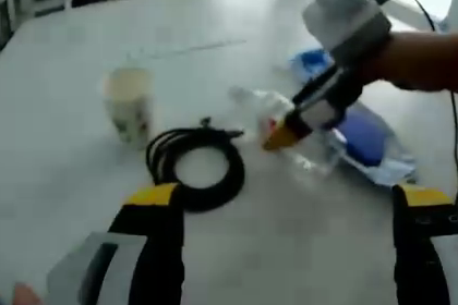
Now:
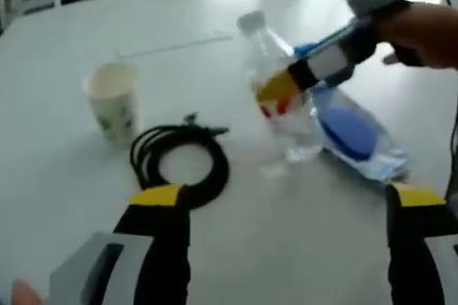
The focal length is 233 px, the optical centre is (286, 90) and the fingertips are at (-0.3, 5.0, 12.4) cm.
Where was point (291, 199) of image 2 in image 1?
[304, 202]
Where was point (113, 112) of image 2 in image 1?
[128, 116]
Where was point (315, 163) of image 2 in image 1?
[327, 168]
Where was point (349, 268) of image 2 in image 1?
[358, 269]
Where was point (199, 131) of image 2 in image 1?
[214, 134]
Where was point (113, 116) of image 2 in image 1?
[128, 119]
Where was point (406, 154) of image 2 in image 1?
[415, 159]
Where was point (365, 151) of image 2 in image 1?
[376, 158]
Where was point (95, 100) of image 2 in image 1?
[109, 103]
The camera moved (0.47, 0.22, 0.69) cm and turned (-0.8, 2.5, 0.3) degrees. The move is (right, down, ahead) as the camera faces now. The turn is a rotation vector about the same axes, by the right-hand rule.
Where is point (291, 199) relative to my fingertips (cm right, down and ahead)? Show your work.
Match in image 1: (304, 202)
Lens distortion: too large to triangulate
Depth: about 22.9 cm
Right of the camera: about 0.6 cm
Down from the camera: about 11.7 cm
Offset = (right, down, depth) - fingertips = (0.6, 11.7, 22.9) - (-0.3, 5.0, 12.4) = (0.9, 6.7, 10.5) cm
Is that point where the fingertips would close? no
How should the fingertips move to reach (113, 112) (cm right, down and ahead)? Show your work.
Match in image 1: (128, 116)
Lens distortion: too large to triangulate
Depth: about 18.7 cm
Right of the camera: about -17.4 cm
Down from the camera: about 2.2 cm
Offset = (right, down, depth) - fingertips = (-17.4, 2.2, 18.7) - (-0.3, 5.0, 12.4) = (-17.1, -2.8, 6.3) cm
Is that point where the fingertips would close? no
